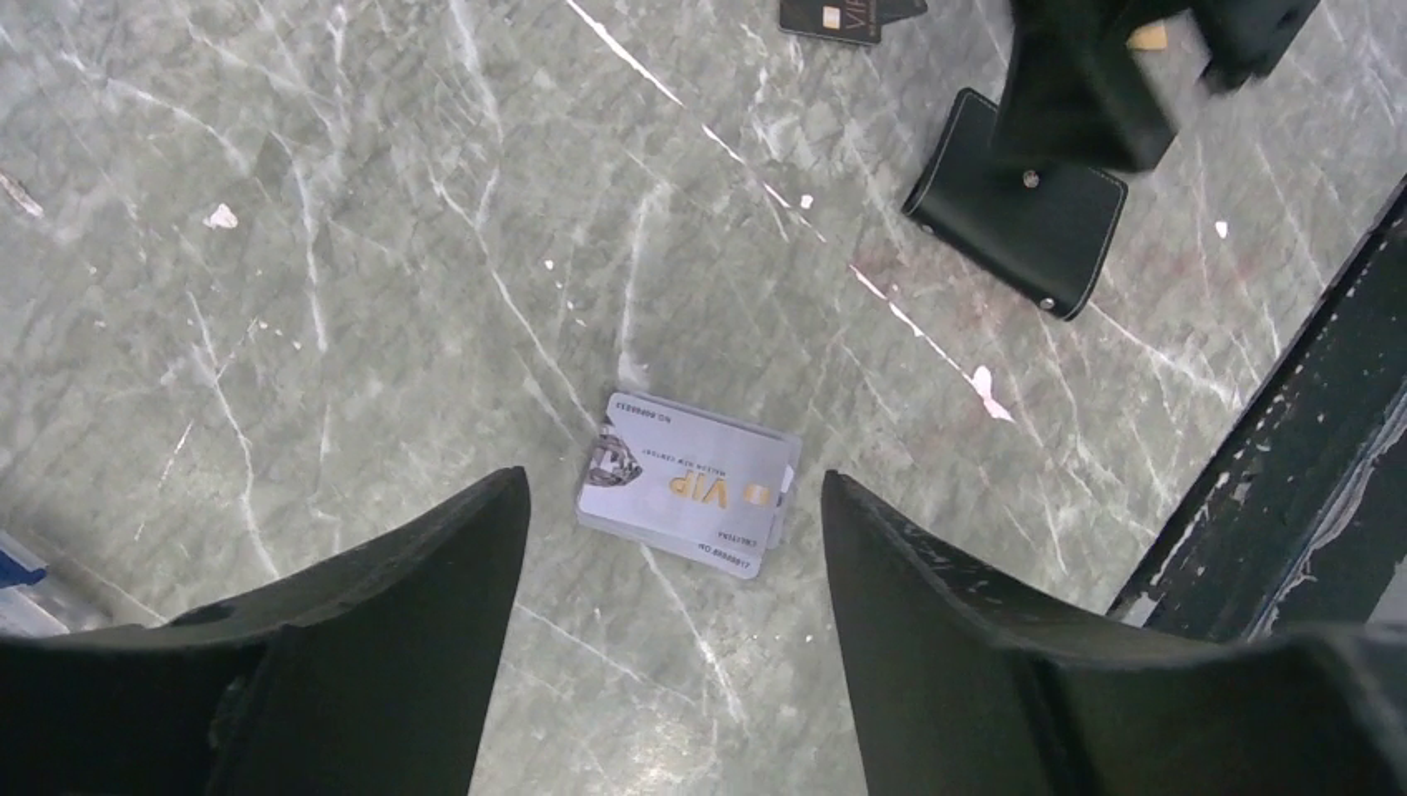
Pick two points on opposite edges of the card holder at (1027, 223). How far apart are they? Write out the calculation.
Actual span: about 10.4 cm
Edge pixels: (934, 154), (1104, 259)
Span in pixels = sqrt((1104 - 934)^2 + (259 - 154)^2) = 200 px
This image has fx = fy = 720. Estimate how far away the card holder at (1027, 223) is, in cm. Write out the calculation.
Depth = focal length * actual span / span in pixels = 720 * 10.4 / 200 = 37.4 cm
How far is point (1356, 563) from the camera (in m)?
0.390
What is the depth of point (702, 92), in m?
0.345
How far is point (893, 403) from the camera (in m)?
0.351
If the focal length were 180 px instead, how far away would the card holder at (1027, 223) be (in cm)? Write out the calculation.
Depth = focal length * actual span / span in pixels = 180 * 10.4 / 200 = 9.4 cm
